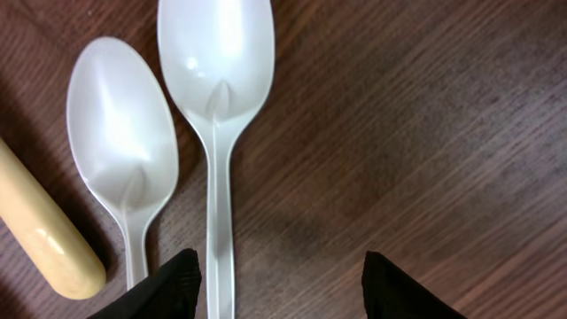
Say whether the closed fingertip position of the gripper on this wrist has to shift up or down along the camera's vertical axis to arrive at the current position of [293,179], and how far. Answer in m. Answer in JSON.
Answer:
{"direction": "up", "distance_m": 0.027}

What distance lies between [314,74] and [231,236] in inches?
2.70

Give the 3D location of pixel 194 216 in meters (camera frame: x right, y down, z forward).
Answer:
(-0.034, 0.023, 0.112)

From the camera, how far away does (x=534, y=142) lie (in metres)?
0.105

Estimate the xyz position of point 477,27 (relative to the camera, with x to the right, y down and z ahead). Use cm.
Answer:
(6.7, -4.5, 9.8)

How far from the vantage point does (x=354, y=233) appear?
11.3 centimetres

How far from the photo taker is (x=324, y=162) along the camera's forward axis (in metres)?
0.107

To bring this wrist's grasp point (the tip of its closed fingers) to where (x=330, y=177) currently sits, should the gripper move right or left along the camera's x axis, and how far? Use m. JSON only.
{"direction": "right", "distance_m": 0.019}

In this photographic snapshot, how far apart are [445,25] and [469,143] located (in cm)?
4.3

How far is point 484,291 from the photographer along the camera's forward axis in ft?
0.385

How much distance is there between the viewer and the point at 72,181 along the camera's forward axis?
0.110 m

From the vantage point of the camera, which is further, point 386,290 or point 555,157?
point 555,157

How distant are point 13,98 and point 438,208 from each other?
164mm

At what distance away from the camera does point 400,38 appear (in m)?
0.099

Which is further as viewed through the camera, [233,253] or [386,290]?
[233,253]

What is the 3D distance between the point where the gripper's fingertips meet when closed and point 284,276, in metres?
0.026

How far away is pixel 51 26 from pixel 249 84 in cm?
7.2

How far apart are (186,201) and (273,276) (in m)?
0.046

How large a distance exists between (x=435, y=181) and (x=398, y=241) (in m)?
0.028

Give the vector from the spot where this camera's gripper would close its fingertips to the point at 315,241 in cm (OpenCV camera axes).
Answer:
(1.4, -0.2, 1.9)

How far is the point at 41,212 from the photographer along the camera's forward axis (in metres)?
0.103

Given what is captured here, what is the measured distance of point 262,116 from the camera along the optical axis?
104mm

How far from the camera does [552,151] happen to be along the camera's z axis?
10.6 centimetres

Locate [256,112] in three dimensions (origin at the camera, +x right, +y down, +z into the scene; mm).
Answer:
(-8, -16, 99)

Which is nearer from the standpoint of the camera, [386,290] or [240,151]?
[386,290]
